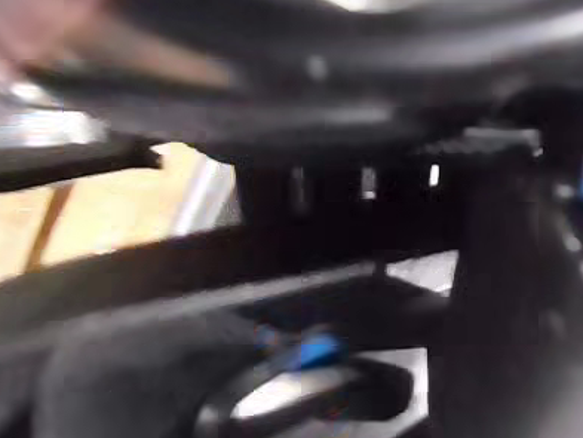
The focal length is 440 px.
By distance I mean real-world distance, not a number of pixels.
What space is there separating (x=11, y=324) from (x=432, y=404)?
81mm

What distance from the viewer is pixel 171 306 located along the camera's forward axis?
0.080 meters

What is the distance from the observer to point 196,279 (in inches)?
3.20

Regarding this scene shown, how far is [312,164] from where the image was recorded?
69mm

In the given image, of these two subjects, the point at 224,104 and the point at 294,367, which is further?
the point at 294,367

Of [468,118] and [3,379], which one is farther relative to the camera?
[3,379]

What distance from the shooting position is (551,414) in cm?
5.5

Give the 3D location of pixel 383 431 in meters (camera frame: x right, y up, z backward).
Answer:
(0.024, -0.055, -0.110)

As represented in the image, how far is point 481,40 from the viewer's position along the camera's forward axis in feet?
0.145

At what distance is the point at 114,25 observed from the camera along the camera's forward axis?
5.3 cm

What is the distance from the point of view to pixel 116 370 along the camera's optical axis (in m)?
0.098

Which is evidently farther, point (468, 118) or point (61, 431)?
point (61, 431)

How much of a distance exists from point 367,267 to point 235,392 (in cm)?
4.7

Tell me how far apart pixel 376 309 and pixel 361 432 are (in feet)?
0.119

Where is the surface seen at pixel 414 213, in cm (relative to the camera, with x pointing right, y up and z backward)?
(2.4, 0.1, -8.4)

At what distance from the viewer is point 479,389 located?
70mm

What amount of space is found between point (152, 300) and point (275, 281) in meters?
0.022

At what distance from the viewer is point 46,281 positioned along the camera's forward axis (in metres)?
0.088

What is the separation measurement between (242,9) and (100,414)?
9.0 cm

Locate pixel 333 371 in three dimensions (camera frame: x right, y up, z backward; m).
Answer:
(0.010, -0.036, -0.102)

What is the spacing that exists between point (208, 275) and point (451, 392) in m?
0.051
